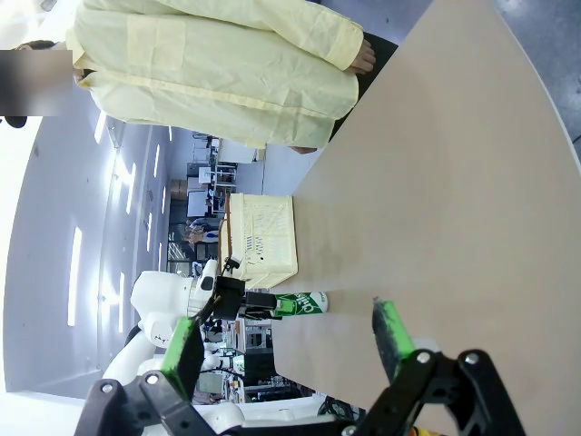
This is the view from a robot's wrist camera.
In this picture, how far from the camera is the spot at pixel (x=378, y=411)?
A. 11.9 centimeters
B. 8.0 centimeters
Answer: B.
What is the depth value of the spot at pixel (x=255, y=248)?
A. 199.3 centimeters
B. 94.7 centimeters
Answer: B.
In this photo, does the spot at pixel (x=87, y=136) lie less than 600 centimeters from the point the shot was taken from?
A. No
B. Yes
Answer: B.
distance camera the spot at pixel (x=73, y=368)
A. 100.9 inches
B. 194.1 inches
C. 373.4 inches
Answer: A.
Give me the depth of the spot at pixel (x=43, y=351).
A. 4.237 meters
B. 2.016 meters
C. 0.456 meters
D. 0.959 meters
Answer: B.
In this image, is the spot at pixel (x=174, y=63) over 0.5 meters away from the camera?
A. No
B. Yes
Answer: B.
